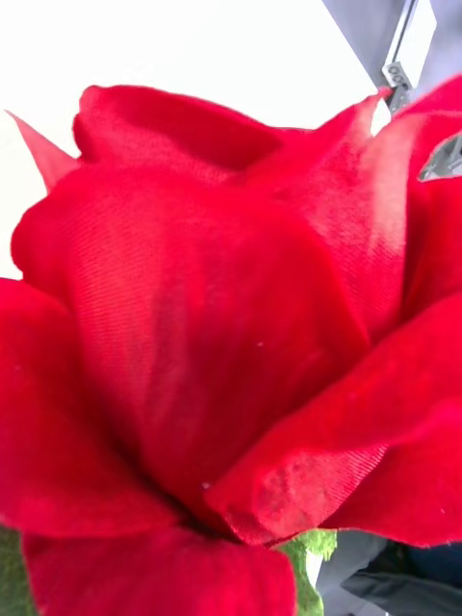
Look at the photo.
Range to the spot at pixel (x=277, y=3)?

267 millimeters

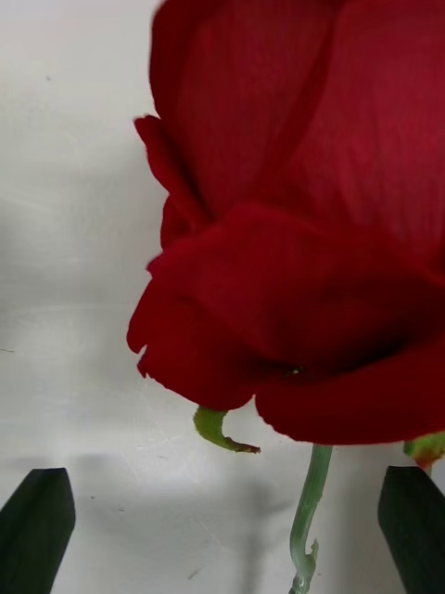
Range to the spot at pixel (x=404, y=497)?

85 millimeters

